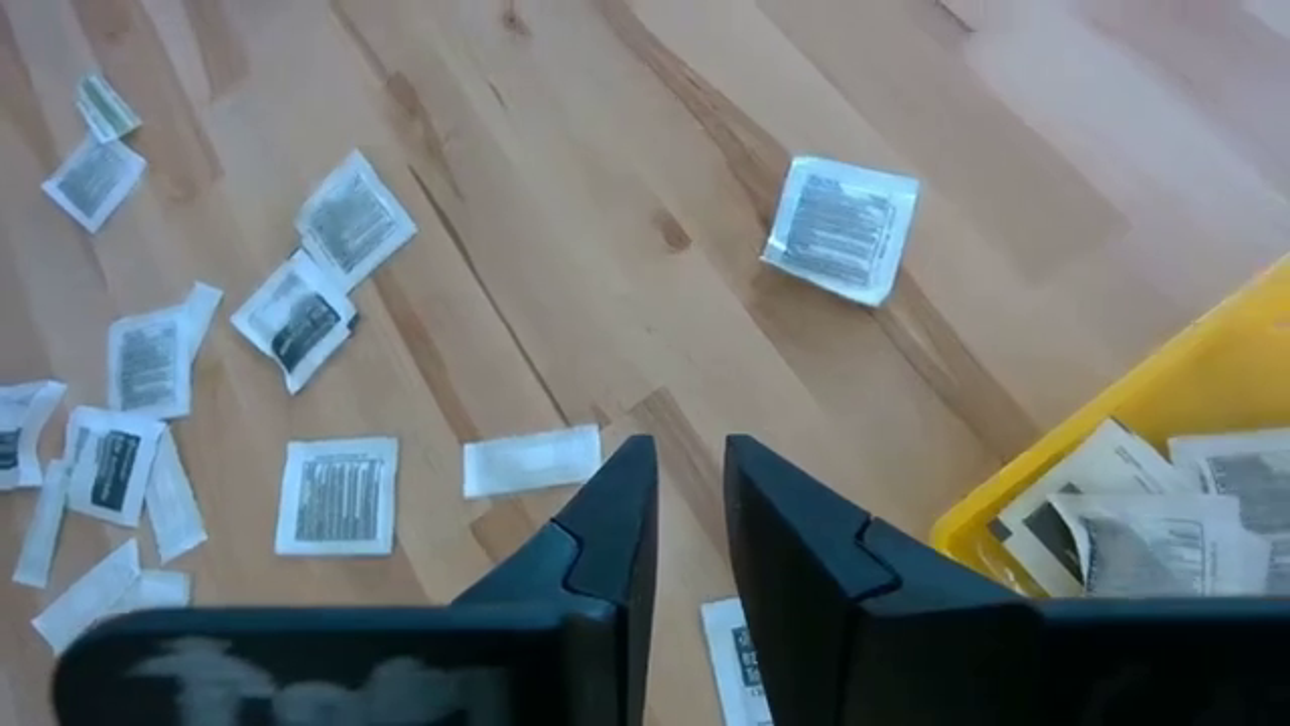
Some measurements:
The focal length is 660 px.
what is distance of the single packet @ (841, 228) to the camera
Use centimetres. 26.2 centimetres.
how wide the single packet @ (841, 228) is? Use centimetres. 5.2 centimetres.
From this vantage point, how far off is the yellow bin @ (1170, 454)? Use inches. 8.3 inches.
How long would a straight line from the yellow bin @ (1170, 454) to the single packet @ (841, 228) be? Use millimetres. 134 millimetres.
